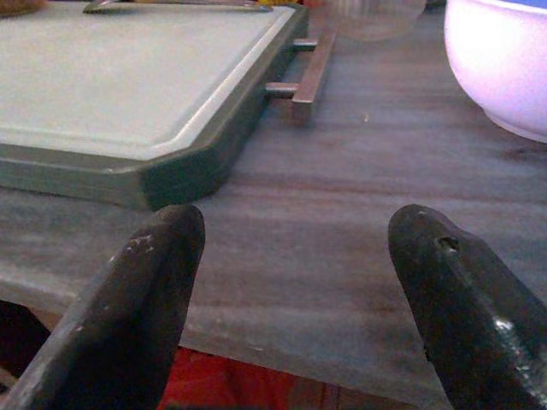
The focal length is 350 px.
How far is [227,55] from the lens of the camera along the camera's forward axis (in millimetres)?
225

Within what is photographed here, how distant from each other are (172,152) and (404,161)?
0.10 metres

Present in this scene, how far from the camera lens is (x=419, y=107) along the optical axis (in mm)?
203

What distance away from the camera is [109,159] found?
137 mm

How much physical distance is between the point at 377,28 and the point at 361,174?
210 millimetres

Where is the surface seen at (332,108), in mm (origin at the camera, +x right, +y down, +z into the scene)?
(33, -57, 206)

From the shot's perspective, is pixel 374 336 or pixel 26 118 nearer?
pixel 374 336

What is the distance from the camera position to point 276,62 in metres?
0.23

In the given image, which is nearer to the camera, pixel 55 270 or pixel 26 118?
pixel 55 270

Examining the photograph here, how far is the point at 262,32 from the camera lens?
0.26 m

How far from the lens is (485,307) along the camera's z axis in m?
0.06

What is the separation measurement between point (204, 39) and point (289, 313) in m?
0.22

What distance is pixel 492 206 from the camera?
0.14m

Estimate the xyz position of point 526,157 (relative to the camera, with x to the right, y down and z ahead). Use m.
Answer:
(0.116, -0.022, 0.160)

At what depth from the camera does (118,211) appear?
0.14 metres

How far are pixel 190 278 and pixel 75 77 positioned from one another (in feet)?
0.57

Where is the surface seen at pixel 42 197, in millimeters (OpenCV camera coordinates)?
(-104, -3, 153)

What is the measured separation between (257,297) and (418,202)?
0.08 metres

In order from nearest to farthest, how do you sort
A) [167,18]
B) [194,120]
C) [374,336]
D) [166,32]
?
[374,336] → [194,120] → [166,32] → [167,18]

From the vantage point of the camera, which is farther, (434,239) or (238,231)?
(238,231)

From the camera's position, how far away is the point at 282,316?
10.7 centimetres

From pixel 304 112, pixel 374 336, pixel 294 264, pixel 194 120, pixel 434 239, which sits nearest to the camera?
pixel 434 239
